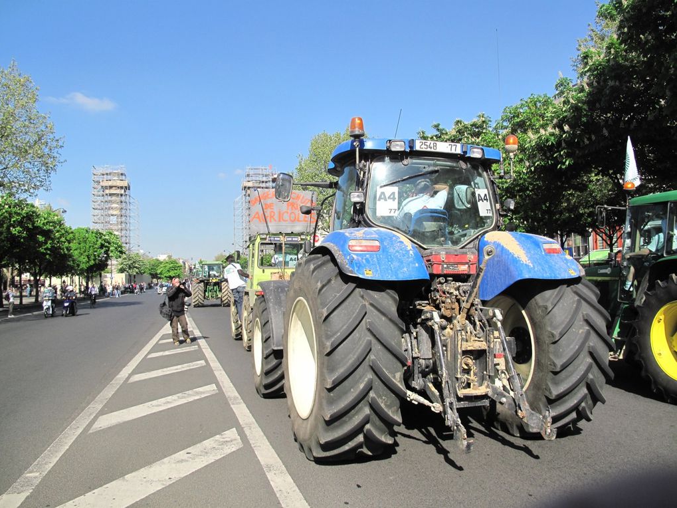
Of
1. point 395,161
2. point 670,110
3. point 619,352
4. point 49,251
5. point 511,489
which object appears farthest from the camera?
point 49,251

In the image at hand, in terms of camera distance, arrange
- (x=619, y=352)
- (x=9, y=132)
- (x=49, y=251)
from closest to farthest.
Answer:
1. (x=619, y=352)
2. (x=9, y=132)
3. (x=49, y=251)

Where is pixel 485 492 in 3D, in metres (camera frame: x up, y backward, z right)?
(-1.60, -3.43, 0.99)

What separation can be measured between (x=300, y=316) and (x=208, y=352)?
6565 millimetres

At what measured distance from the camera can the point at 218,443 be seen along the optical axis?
4687 mm

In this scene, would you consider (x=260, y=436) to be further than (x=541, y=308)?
Yes

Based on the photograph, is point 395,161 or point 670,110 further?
point 670,110

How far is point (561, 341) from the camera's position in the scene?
3.90 metres

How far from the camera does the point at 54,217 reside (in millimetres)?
35613

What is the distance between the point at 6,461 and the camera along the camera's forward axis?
4.41 meters

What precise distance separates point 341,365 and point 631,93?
10356mm

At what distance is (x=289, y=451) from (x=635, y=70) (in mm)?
10488

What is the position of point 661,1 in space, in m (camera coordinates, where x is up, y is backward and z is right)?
(4.22, -8.52, 5.40)

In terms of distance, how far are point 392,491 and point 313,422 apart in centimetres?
73

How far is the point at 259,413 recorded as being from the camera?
567 centimetres

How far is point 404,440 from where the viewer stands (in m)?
4.47

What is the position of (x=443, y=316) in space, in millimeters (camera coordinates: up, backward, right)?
(-500, -4051, 836)

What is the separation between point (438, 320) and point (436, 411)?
653 mm

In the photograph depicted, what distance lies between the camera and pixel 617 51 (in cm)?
1073

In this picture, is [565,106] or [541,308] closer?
[541,308]

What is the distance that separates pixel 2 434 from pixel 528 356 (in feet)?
17.1

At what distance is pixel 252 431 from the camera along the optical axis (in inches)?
198

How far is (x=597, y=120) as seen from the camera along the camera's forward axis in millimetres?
11238
